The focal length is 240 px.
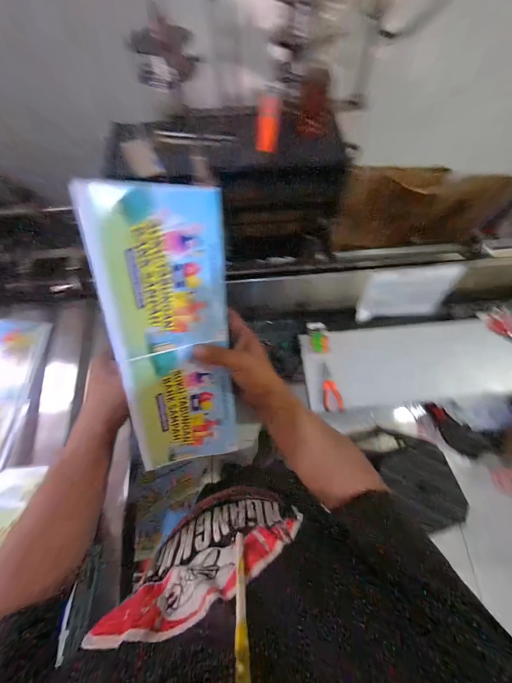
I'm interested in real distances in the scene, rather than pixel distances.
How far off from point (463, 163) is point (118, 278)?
1624 millimetres

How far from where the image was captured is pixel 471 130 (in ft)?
3.45

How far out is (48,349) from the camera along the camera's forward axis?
53.9 cm

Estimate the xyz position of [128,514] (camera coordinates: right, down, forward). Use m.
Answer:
(-0.167, 0.226, 0.314)

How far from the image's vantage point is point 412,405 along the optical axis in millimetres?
1337

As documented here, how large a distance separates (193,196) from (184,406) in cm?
22.7

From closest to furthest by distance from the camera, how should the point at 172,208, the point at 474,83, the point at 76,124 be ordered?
the point at 172,208 → the point at 76,124 → the point at 474,83

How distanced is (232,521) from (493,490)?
1.53 m

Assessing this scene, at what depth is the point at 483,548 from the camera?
4.053ft

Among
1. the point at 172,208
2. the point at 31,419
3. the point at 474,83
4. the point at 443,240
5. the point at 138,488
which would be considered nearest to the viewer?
the point at 172,208

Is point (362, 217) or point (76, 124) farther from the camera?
point (362, 217)

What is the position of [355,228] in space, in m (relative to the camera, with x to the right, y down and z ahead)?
(0.317, -0.363, 0.767)

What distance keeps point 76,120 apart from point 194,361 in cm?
43.5

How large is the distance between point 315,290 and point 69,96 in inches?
27.57

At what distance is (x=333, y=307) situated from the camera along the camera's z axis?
86.6cm

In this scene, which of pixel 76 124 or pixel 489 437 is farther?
pixel 489 437

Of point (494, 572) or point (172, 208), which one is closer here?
point (172, 208)

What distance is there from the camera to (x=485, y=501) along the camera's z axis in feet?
3.94

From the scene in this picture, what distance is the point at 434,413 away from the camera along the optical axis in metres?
1.28

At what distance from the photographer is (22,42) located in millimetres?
295

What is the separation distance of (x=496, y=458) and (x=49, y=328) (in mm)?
1797

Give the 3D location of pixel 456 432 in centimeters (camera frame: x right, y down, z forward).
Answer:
(102.4, 46.3, 122.4)

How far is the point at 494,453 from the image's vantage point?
1131mm
